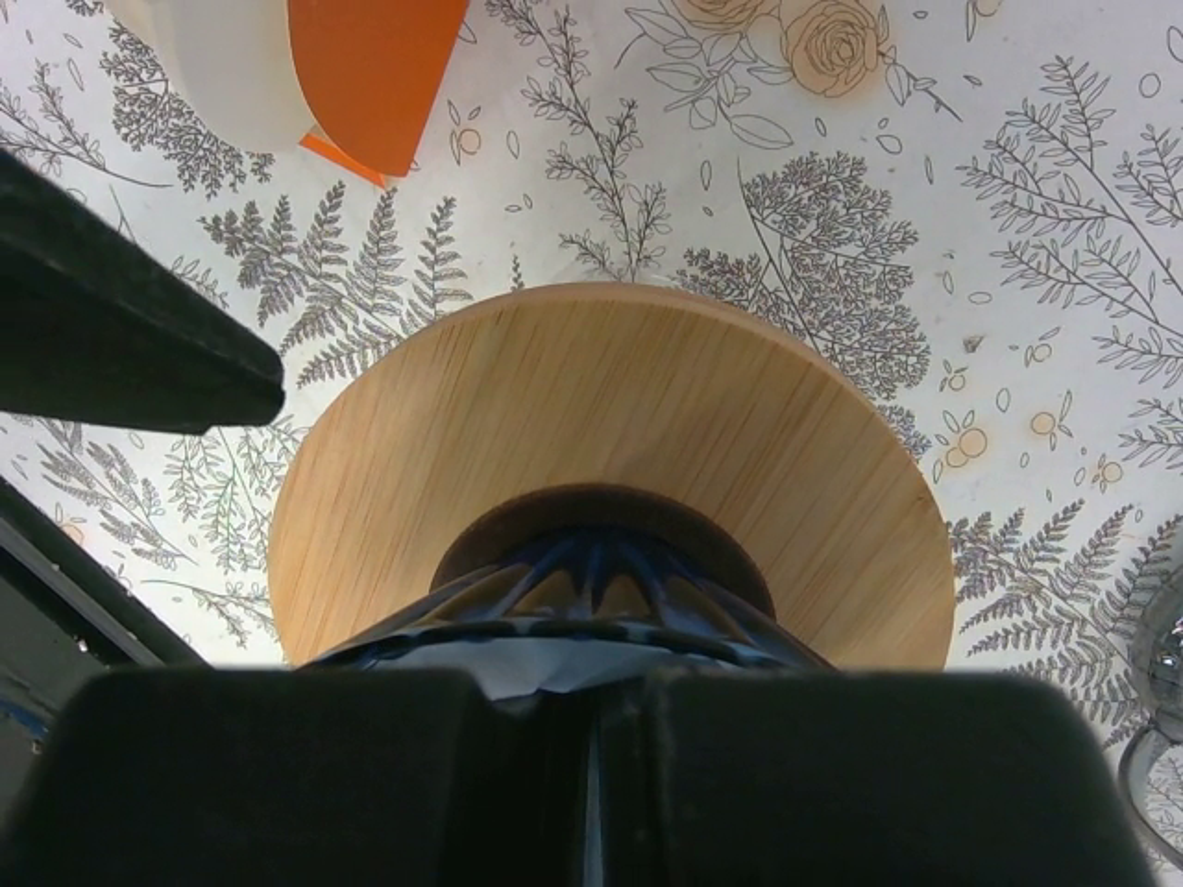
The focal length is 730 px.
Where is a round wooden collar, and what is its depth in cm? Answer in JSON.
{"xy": [651, 388], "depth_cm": 10.8}
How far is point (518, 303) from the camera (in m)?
0.10
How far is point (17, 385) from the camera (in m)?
0.06
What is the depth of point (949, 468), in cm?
26.4
